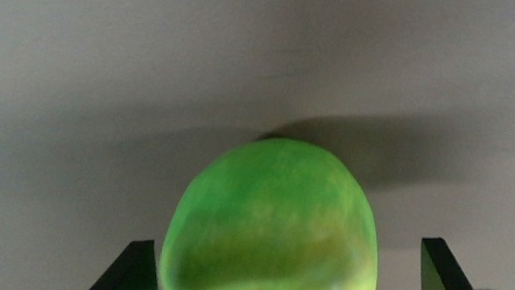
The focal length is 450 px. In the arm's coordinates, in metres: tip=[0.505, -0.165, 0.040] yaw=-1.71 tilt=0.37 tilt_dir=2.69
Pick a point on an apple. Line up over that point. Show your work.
Apple: pixel (269, 250)
Spot straight below the gripper: (288, 247)
Offset right in the picture ≈ -0.004 m
Offset up in the picture ≈ 0.013 m
Picture right, in the arm's axes = (cos(yaw), sin(yaw)) = (cos(-1.71), sin(-1.71)) = (-0.139, -0.990)
Picture up, in the arm's axes = (-sin(yaw), cos(yaw)) = (0.990, -0.139)
Move = offset right × picture right + offset up × picture up = -0.004 × (-0.139, -0.990) + 0.013 × (0.990, -0.139) = (0.013, 0.002) m
Target = tip + move = (0.505, -0.165) + (0.013, 0.002) = (0.518, -0.163) m
Length of the move = √(0.013² + 0.002²) = 0.013 m
Already lined up (within 0.02 m)? 0.013 < 0.02, so yes
